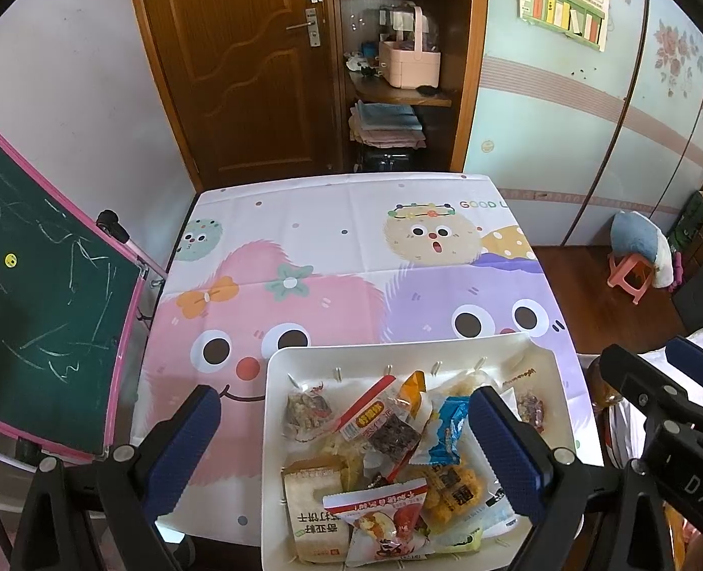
Judging by depth only, is the cartoon tablecloth seen at (318,263) nearer to the viewer than the yellow cracker packet seen at (453,490)? Return a boolean. false
Judging by depth only, is the red-and-white packet seen at (383,521) nearer to the viewer than the spot at (299,420)? Return a boolean. true
Judging by depth only, is the white tray seen at (393,353) nearer to the viewer than the blue packet seen at (448,427)? Return a boolean. false
